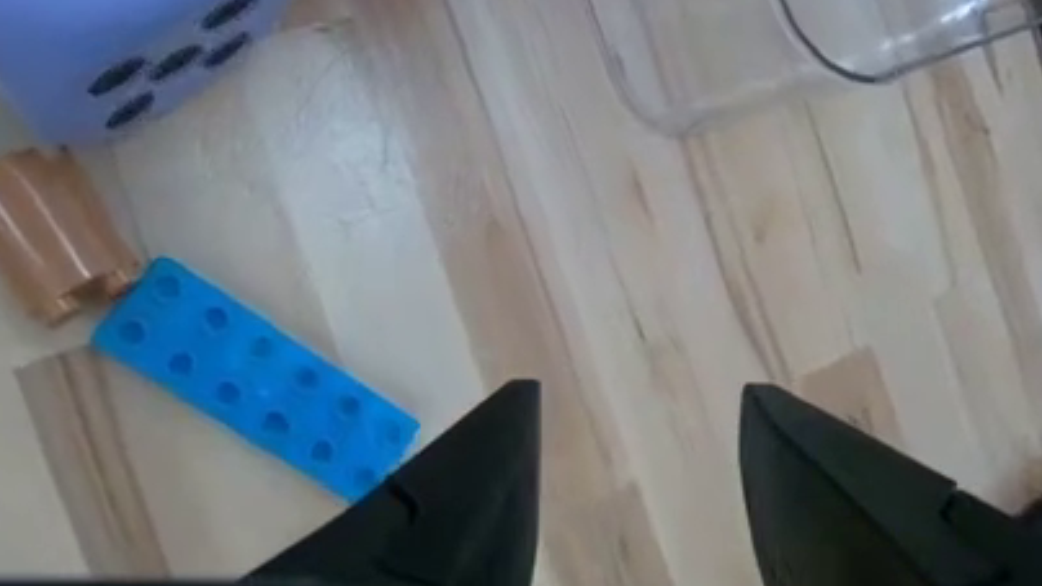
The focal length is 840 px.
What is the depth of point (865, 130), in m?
0.388
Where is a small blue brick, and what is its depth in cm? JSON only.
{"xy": [179, 331], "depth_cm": 24.7}
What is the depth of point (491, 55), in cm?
31.2
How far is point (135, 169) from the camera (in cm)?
25.7
